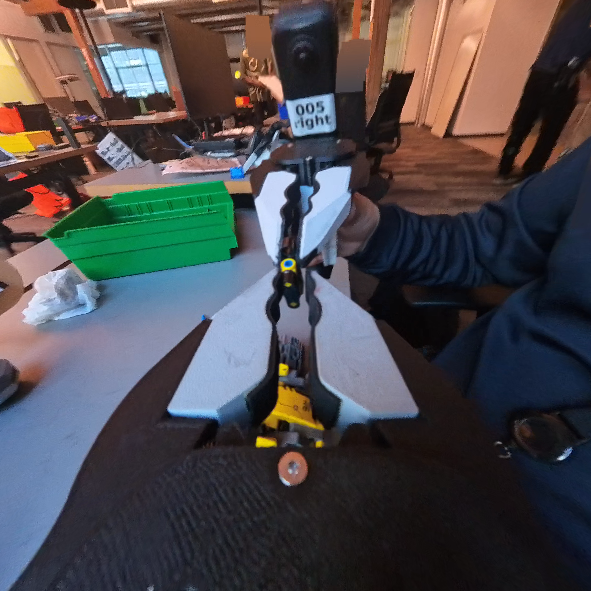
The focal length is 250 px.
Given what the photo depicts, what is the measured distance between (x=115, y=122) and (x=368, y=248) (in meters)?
3.707

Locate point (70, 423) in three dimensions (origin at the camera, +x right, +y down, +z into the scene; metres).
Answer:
(-0.234, 0.132, 0.257)

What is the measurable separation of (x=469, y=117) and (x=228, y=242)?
5.955 m

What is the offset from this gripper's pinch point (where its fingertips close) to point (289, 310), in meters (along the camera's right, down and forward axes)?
(-0.009, 0.038, 0.216)

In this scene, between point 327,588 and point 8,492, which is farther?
point 8,492

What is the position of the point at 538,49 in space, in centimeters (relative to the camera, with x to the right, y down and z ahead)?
(366.0, -371.1, 373.9)

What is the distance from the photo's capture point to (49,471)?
0.734 ft

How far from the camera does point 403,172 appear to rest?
3218 millimetres

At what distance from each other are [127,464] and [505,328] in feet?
1.017

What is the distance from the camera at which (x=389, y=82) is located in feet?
7.118

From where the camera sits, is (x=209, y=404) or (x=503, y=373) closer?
(x=209, y=404)

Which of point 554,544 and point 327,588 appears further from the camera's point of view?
point 554,544

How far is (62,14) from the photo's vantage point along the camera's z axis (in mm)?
4896

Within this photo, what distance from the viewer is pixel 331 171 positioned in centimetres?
18.5

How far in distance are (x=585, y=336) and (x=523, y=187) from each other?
0.672 feet

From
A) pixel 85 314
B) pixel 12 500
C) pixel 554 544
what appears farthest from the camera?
pixel 85 314

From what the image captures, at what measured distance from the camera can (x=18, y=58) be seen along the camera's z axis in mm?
4605

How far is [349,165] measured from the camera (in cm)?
18.6

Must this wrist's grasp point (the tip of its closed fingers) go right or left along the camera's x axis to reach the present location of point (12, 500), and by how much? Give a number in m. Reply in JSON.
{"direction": "left", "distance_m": 0.238}

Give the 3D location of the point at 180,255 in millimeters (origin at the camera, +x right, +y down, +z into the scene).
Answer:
(-216, -75, 464)

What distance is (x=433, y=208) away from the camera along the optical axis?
2279mm

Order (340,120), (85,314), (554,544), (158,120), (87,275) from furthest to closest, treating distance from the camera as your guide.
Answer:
(158,120)
(340,120)
(87,275)
(85,314)
(554,544)

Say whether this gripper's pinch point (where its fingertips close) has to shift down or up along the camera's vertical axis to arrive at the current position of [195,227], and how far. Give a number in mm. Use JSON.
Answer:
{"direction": "up", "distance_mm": 104}

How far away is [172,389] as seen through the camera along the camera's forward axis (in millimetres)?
69

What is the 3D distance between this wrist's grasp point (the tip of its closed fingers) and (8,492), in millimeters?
313

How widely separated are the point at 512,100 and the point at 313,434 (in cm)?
634.6

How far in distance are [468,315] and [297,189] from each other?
0.393 meters
